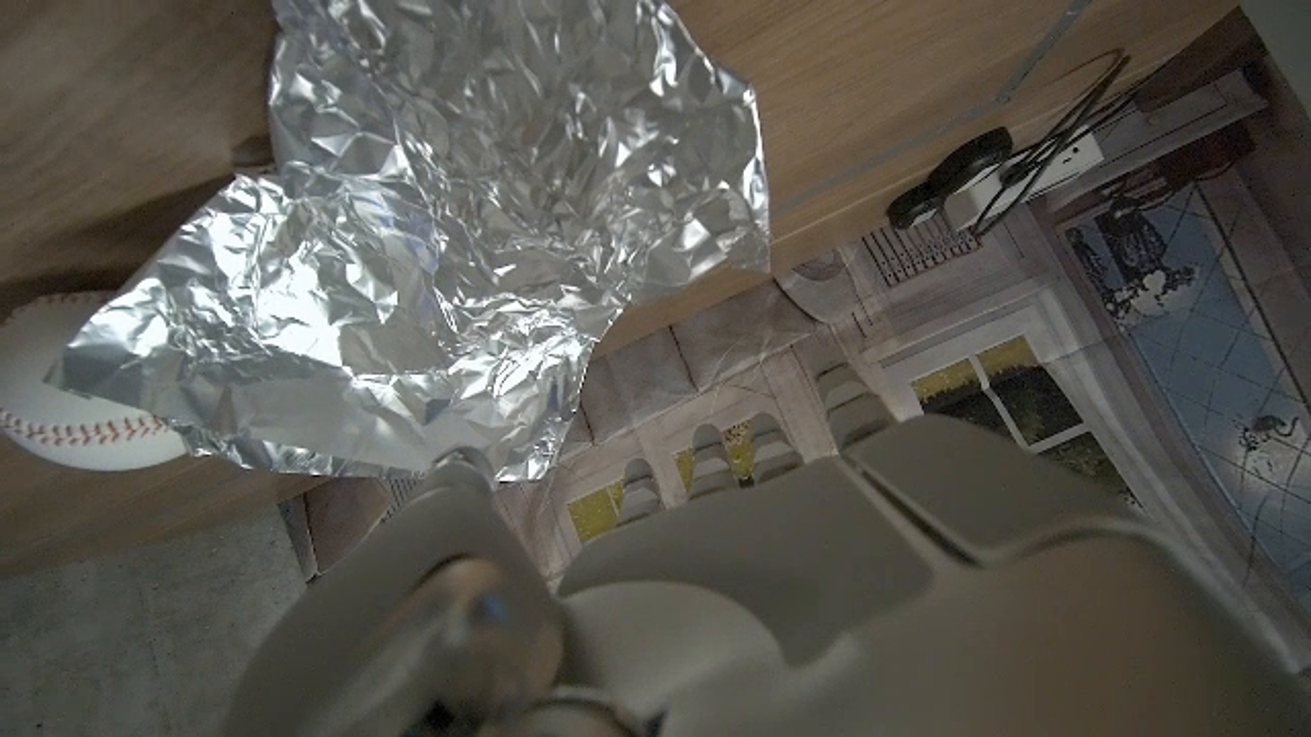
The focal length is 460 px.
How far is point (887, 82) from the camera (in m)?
0.290
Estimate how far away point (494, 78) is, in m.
0.118
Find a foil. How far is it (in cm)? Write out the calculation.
Position in the image: (474, 228)
Endpoints: (166, 241), (769, 241)
Size in the image = 769 - 166 = 603 px
True size ≈ 21.4 cm
Depth = focal length · true size / size in the image = 460 · 21.4 / 603 = 16.3 cm
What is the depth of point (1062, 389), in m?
0.591
